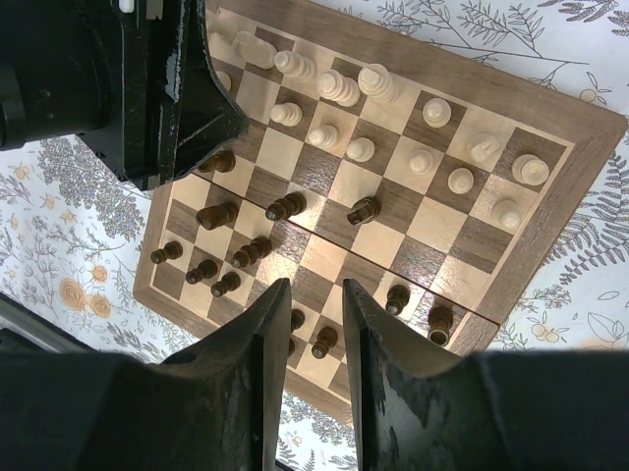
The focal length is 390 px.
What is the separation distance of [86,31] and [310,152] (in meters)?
0.15

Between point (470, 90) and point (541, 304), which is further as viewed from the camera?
point (541, 304)

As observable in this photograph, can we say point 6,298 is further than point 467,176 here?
Yes

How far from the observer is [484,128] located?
23.6cm

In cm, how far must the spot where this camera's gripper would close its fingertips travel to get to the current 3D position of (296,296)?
16.1

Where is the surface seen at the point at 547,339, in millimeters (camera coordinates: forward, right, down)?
(277, 166, 72)

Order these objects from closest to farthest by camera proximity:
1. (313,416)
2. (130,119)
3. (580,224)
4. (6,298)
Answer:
1. (130,119)
2. (580,224)
3. (313,416)
4. (6,298)

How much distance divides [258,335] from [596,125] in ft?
0.76

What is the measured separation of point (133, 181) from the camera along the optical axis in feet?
0.60

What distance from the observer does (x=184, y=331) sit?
0.39 m

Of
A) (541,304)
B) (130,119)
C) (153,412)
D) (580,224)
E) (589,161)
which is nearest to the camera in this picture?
(153,412)

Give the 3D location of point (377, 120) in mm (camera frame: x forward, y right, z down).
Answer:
(254, 39, -79)

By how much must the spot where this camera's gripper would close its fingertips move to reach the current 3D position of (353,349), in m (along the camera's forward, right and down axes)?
(-0.042, 0.011, 0.011)

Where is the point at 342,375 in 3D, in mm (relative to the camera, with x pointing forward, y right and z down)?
(312, 20, 110)

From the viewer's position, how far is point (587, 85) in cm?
23.4

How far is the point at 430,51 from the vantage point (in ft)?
0.77

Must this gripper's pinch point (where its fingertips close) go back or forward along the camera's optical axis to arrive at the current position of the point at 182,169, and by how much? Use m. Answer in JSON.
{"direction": "forward", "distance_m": 0.064}

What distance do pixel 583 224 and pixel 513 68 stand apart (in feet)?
0.37

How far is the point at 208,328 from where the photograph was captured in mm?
346

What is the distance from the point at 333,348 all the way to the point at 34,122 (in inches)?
9.53

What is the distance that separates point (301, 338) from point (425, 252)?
0.12 metres

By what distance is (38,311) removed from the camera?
18.13 inches

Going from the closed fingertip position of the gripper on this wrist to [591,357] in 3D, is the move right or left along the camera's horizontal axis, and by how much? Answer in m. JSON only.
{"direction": "right", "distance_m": 0.025}

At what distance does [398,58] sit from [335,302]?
176mm

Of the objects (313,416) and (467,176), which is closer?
(467,176)

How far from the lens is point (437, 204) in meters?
0.26

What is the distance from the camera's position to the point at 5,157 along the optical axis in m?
0.41
